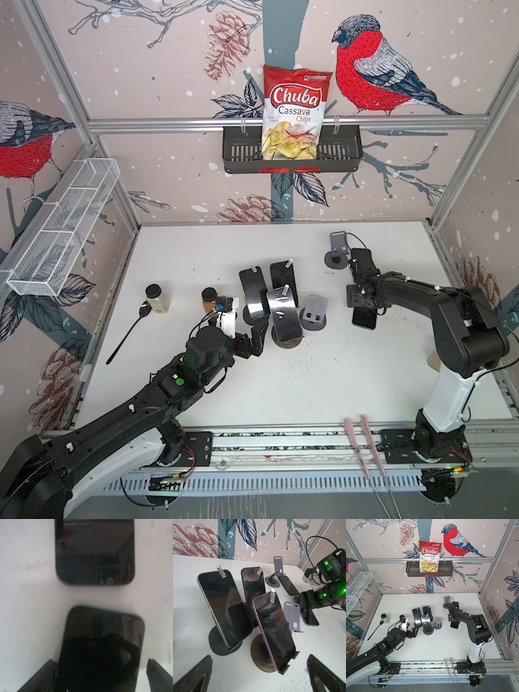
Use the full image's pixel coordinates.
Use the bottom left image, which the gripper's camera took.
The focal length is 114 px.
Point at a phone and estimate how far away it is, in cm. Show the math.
Location: (99, 649)
Endpoints: (60, 653), (138, 667)
Span in the image = sqrt((138 - 60)^2 + (667 - 653)^2) = 79 px
Actual span ≈ 7.0 cm
Depth = focal length * actual span / span in the image = 114 * 7.0 / 79 = 10.1 cm
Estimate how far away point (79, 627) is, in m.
0.095
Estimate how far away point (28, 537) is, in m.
0.097
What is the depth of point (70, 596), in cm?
10.3
